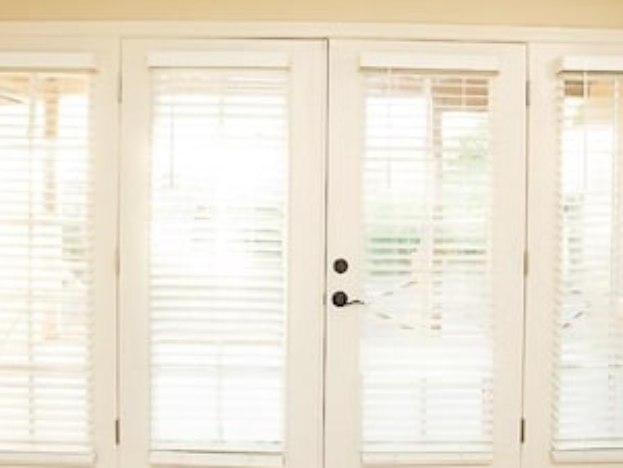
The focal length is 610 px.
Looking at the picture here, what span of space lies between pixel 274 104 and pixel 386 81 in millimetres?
504

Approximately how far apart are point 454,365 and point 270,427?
857 millimetres

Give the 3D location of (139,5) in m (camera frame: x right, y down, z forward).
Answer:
(-0.76, -1.02, 2.62)

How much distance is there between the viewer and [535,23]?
266 centimetres

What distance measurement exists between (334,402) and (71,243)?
1357mm

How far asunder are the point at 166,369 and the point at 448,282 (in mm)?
1300

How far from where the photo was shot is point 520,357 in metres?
2.81

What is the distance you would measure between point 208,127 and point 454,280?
1.28m

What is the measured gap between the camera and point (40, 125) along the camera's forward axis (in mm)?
2650

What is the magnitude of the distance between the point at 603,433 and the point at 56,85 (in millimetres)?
2893

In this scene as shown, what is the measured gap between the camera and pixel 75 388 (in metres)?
2.78

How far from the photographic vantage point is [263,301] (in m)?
2.74

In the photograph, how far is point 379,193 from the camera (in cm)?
269

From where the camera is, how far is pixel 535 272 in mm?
2764

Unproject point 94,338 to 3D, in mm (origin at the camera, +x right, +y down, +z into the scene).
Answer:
(-954, 447, 2751)

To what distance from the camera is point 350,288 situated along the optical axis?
2745 mm

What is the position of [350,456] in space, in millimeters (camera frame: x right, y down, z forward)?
(175, 966, 2821)

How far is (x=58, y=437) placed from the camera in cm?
281
